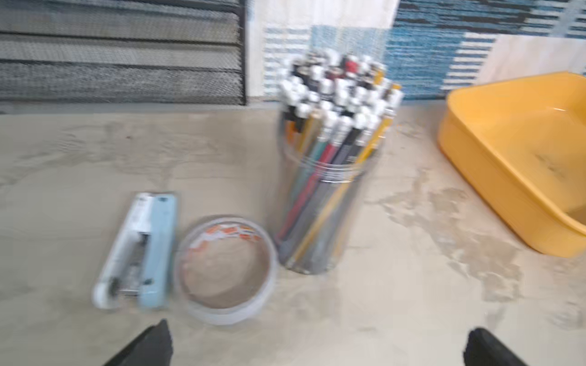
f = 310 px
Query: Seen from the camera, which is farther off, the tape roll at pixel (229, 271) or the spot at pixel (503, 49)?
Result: The more distant is the spot at pixel (503, 49).
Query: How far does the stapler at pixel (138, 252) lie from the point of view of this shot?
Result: Roughly 29.5 cm from the viewpoint.
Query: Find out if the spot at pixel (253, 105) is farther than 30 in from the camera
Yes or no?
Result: No.
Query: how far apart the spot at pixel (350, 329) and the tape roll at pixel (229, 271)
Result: Straight line: 12.5 cm.
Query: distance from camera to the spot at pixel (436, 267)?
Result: I'd estimate 32.1 cm.
